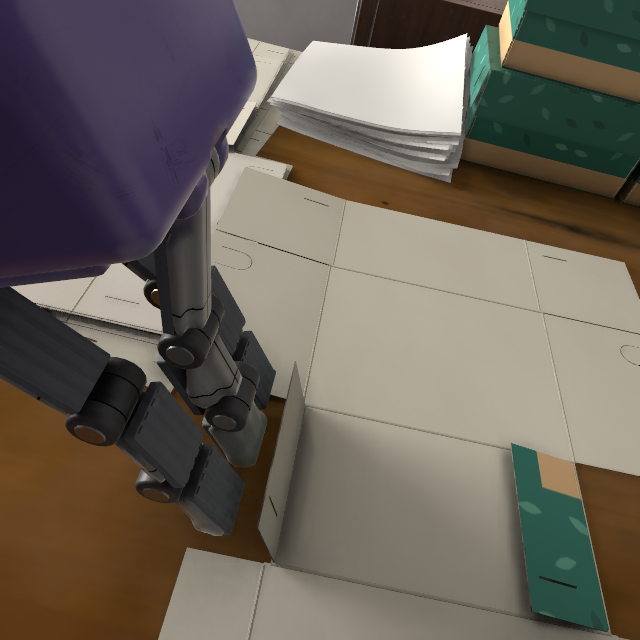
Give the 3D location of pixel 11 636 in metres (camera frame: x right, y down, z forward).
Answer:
(-0.103, 0.106, 0.170)

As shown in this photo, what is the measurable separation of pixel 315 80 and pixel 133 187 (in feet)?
1.317

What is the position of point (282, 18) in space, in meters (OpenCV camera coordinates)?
(-0.151, -1.214, 2.042)

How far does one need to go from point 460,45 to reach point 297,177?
22.3 centimetres

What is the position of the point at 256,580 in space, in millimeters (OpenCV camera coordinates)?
(-24, 99, 192)

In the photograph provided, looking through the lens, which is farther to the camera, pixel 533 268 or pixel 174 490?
pixel 533 268

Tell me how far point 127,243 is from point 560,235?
0.372m

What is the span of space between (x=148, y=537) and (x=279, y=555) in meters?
0.051

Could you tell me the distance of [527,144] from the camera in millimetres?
414

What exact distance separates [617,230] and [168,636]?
40.8 cm

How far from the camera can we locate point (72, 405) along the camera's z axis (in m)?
0.133

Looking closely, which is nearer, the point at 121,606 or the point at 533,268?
the point at 121,606

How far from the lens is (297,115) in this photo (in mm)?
423

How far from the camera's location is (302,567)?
0.198 meters

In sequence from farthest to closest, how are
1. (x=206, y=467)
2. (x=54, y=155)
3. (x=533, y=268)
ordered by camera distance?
(x=533, y=268) → (x=206, y=467) → (x=54, y=155)

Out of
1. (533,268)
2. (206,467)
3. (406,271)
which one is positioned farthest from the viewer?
(533,268)

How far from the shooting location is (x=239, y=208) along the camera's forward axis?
0.328 metres

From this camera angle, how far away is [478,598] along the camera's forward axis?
0.658 feet

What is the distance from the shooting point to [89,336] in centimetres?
25.3

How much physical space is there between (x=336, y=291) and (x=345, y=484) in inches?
4.72

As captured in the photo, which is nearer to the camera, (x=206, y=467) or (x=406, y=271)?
(x=206, y=467)

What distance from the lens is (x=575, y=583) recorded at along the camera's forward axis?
208 mm

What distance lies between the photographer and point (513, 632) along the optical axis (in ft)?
0.638
